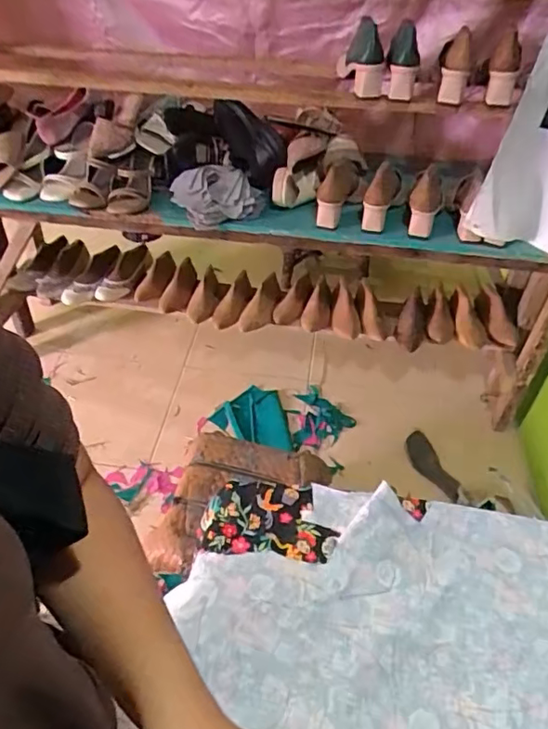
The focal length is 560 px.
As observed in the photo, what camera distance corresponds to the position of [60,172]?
50.74 inches

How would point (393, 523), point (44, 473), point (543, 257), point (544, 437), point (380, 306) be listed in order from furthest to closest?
1. point (380, 306)
2. point (544, 437)
3. point (543, 257)
4. point (393, 523)
5. point (44, 473)

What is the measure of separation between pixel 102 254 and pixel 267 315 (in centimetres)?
53.9

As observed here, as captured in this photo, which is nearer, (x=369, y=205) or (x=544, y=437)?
(x=369, y=205)

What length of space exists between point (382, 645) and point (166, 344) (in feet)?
4.544

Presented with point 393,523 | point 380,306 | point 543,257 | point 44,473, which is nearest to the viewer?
point 44,473

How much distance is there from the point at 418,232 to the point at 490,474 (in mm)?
718

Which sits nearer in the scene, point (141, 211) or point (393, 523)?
point (393, 523)

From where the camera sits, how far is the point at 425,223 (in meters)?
1.192

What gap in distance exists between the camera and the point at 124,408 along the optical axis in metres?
1.669

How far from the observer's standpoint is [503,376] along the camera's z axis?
1.517 meters

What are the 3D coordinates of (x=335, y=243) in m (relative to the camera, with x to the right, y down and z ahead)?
(0.135, -0.266, 1.219)

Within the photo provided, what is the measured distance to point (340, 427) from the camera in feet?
5.197

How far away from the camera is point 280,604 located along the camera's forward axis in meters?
0.542

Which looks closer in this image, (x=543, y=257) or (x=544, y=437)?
(x=543, y=257)

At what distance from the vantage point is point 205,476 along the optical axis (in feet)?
3.801

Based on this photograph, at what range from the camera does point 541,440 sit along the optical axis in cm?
140.6

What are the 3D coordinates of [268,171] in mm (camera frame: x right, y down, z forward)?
(-12, -436, 1254)

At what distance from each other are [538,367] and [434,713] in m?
1.102

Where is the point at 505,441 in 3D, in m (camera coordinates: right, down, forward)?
(0.633, 0.212, 1.521)

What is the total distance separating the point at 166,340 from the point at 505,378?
1.022 m

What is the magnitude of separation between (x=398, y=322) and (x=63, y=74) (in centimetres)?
99.8

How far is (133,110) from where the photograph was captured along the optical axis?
132.0cm
